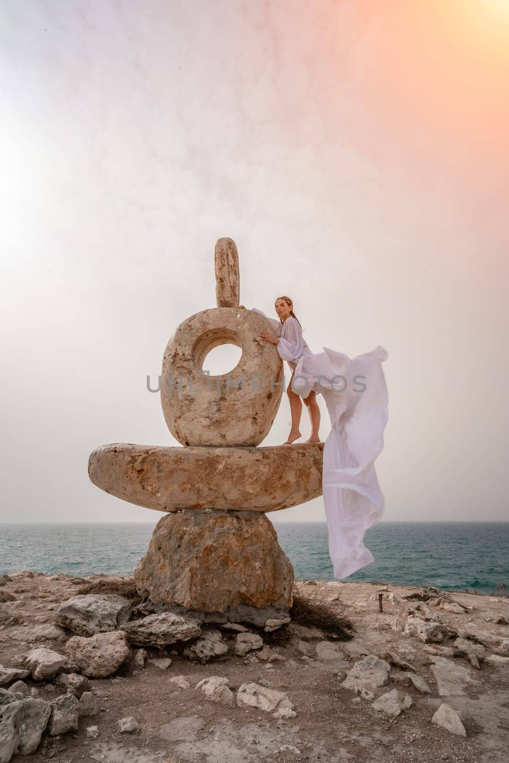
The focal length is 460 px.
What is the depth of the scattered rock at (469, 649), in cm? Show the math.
Edge pixels: (454, 640), (485, 656)
Physical size ≈ 31.4 cm
Size in the image = √((485 - 454)² + (656 - 640)²) = 35 px
Distance from the camera = focal length · physical size / size in the image = 460 · 31.4 / 35 = 412.7 cm
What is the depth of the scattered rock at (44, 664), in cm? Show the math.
Edge pixels: (23, 663), (70, 663)
Physical size ≈ 32.4 cm
Size in the image = 70 - 23 = 47 px
Distance from the camera = focal length · physical size / size in the image = 460 · 32.4 / 47 = 317.1 cm
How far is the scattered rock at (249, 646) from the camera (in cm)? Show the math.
Edge pixels: (234, 644), (263, 645)
Physical size ≈ 25.7 cm
Size in the image = √((263 - 234)² + (645 - 644)²) = 29 px
Distance from the camera = focal length · physical size / size in the image = 460 · 25.7 / 29 = 407.7 cm
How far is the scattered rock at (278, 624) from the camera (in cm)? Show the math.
Edge pixels: (263, 626), (289, 623)
Physical size ≈ 25.0 cm
Size in the image = √((289 - 263)² + (626 - 623)²) = 26 px
Distance from the camera = focal length · physical size / size in the image = 460 · 25.0 / 26 = 442.3 cm
